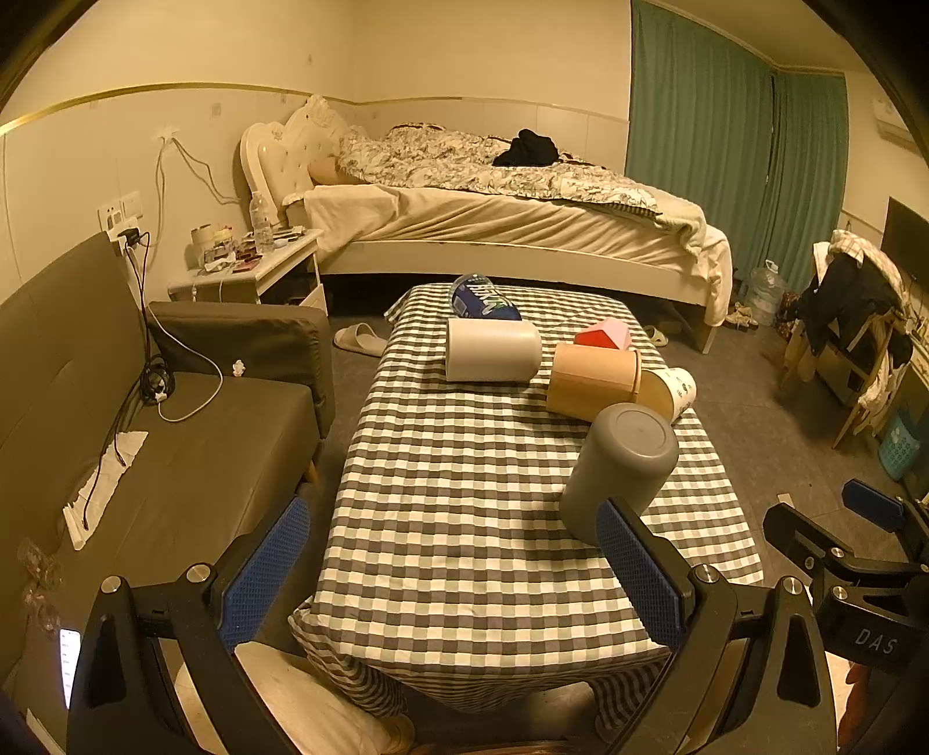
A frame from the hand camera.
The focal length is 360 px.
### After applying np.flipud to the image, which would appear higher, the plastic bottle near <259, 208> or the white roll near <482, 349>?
the white roll

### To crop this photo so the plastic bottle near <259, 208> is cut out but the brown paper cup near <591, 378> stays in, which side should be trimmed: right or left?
left

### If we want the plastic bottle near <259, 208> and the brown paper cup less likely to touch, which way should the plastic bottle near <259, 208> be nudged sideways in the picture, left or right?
left

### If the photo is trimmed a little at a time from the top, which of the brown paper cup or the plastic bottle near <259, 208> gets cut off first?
the plastic bottle

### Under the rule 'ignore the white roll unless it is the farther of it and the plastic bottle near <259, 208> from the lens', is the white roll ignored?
yes

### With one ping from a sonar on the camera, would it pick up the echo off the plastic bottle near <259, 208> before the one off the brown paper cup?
no

